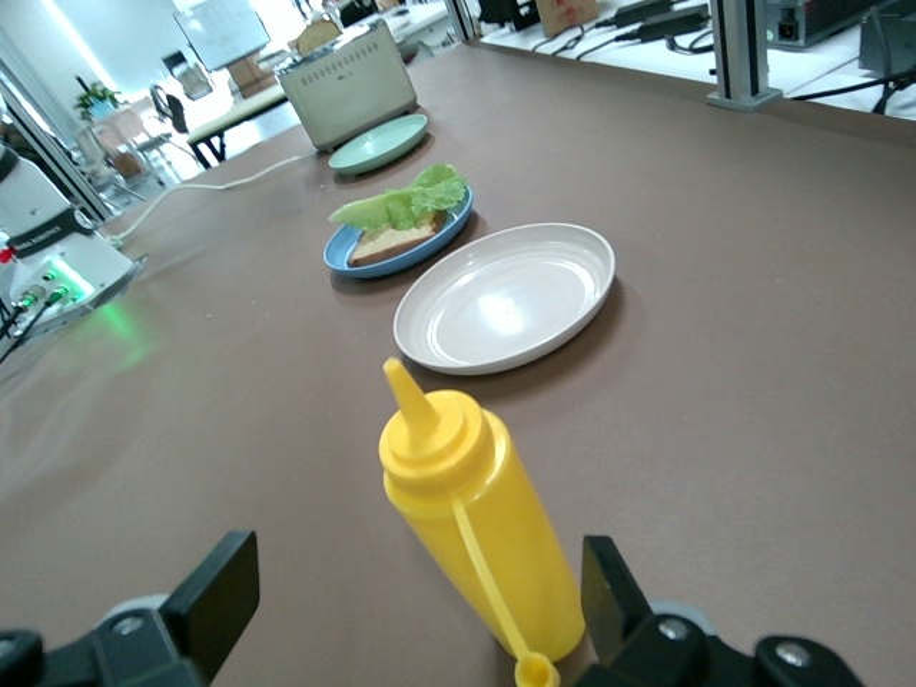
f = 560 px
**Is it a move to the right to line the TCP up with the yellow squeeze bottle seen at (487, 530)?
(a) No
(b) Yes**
b

